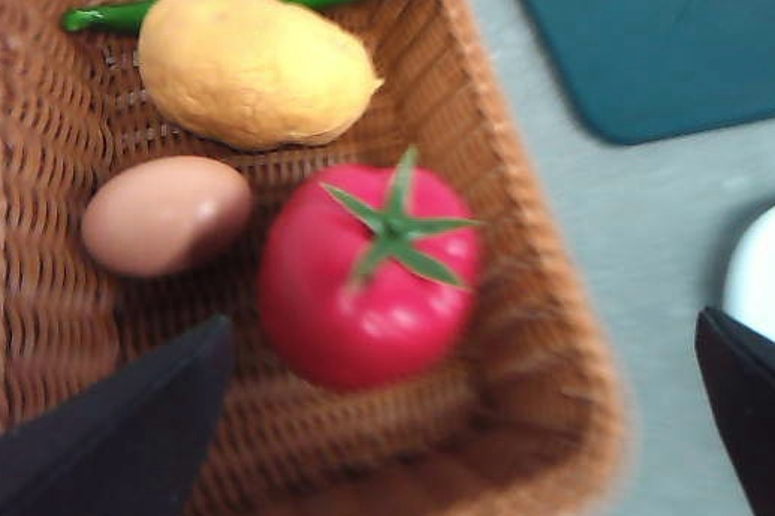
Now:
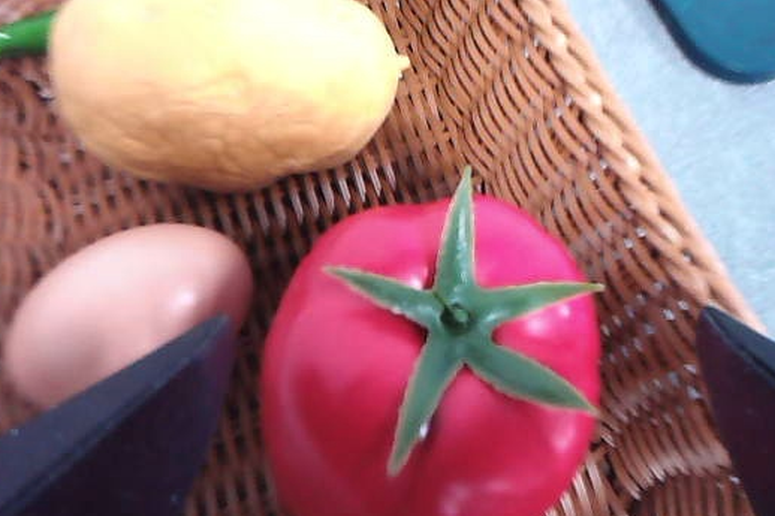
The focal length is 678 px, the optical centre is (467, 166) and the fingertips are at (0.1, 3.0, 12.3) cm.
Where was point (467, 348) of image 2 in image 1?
[395, 247]
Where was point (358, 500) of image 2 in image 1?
[319, 312]
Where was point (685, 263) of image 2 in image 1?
[536, 233]
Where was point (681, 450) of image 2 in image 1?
[517, 356]
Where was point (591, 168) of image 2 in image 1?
[488, 170]
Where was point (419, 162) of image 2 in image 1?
[375, 155]
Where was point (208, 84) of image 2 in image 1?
[252, 70]
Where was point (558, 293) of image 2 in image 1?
[455, 225]
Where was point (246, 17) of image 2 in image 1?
[283, 32]
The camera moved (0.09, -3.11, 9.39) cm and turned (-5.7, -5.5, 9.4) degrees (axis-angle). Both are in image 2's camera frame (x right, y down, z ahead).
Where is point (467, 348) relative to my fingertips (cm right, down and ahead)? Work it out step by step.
Match in image 1: (395, 247)
Lens distortion: small
Without the rotation = (395, 247) rotated by (5.7, 5.5, -9.4) degrees = (469, 184)
Shift in y = 184 - 348 = -164 px
Pixels from centre = 184 - 166 = 18 px
Depth = (focal length * move down - pixels from centre * move ahead) / shift = (678 * (-3.11) - 18 * 9.39) / (-164) = (-2108.58 - 169.02) / (-164) = -2277.6 / (-164) = 13.9 cm
Right of the camera = (x - centre x) * depth / focal length = (467 - 467) * 13.9 / 678 = 0.0 cm
Down from the camera = (y - centre y) * depth / focal length = (348 - 166) * 13.9 / 678 = 3.7 cm
From the fingertips = (right, down, depth) - fingertips = (0.0, 3.7, 13.9) - (0.1, 3.0, 12.3) = (-0.1, 0.7, 1.6) cm
Would the fingertips close on that exact spot? maybe
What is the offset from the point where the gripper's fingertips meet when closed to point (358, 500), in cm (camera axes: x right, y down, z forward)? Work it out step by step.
Match in image 1: (319, 312)
Lens distortion: small
Without the rotation = (319, 312) rotated by (5.7, 5.5, -9.4) degrees = (407, 257)
Shift in y = 257 - 500 = -243 px
Pixels from centre = 257 - 166 = 91 px
Depth = (focal length * move down - pixels from centre * move ahead) / shift = (678 * (-3.11) - 91 * 9.39) / (-243) = (-2108.58 - 854.49) / (-243) = -2963.07 / (-243) = 12.2 cm
Right of the camera = (x - centre x) * depth / focal length = (358 - 467) * 12.2 / 678 = -2.0 cm
Down from the camera = (y - centre y) * depth / focal length = (500 - 166) * 12.2 / 678 = 6.0 cm
From the fingertips = (right, down, depth) - fingertips = (-2.0, 6.0, 12.2) - (0.1, 3.0, 12.3) = (-2.1, 3.0, -0.1) cm
Would the fingertips close on that exact spot? no
